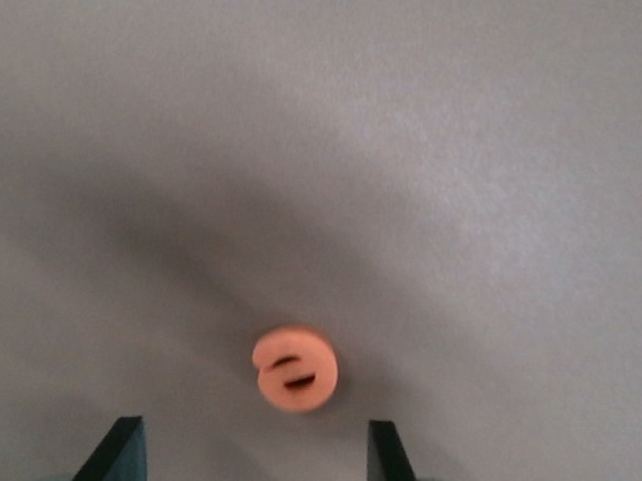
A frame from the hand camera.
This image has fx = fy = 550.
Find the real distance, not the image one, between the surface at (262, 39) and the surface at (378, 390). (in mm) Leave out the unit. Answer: 115
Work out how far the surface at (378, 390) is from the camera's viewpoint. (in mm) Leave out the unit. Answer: 177
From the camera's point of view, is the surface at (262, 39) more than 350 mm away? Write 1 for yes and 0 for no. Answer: 0
